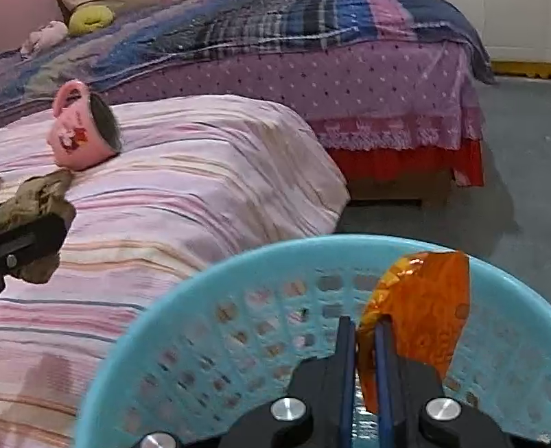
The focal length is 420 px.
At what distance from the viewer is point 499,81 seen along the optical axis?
75.91 inches

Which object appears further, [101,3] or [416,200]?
[101,3]

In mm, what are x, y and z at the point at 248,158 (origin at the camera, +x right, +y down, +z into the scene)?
(-29, -69, 449)

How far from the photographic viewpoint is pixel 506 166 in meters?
1.23

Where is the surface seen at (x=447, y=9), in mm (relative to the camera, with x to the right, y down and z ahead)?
(417, -555, 916)

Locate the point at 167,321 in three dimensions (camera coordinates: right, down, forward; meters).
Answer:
(-0.063, 0.055, 0.232)

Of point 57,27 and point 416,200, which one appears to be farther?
point 57,27

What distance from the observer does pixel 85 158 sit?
43.2 centimetres

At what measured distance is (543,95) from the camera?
1726mm

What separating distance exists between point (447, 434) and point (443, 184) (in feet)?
3.42

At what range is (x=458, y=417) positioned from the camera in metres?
0.07

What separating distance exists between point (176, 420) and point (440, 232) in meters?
0.93

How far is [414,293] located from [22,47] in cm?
224.5

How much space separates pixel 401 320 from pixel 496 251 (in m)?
0.95

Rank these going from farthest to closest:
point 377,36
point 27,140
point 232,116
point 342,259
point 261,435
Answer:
point 377,36
point 27,140
point 232,116
point 342,259
point 261,435

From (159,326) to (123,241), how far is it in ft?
0.34

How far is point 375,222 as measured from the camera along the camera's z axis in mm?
1089

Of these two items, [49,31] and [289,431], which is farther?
[49,31]

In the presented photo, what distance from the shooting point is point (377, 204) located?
115.3 centimetres

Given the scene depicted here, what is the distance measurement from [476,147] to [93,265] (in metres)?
0.85

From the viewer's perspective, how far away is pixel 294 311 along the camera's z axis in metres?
0.28

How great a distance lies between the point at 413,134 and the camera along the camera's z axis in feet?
3.01

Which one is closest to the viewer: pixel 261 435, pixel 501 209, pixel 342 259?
pixel 261 435
